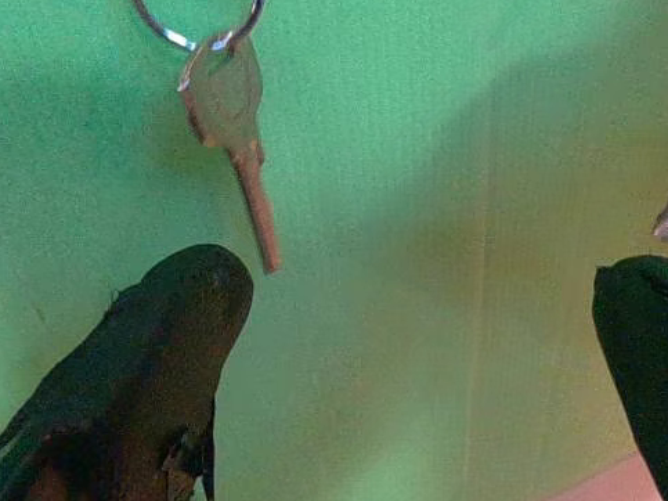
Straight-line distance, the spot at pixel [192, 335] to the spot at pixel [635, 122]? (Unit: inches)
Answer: 5.8 in
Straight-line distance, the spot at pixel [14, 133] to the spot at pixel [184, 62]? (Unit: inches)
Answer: 1.3 in
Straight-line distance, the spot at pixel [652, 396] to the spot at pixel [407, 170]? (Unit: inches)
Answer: 3.1 in
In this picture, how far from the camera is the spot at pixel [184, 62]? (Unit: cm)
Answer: 10.3 cm
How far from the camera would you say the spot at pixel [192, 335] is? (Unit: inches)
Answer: 3.1 in
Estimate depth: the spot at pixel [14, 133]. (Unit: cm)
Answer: 10.4 cm
